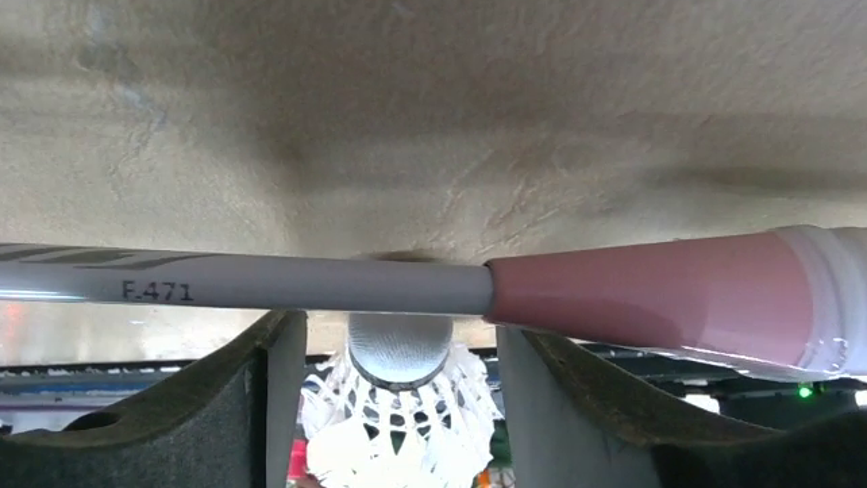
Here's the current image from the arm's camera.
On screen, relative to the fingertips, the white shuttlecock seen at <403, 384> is lower.
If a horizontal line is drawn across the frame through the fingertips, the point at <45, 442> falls below it.
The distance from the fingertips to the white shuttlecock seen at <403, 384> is 0.7 in.
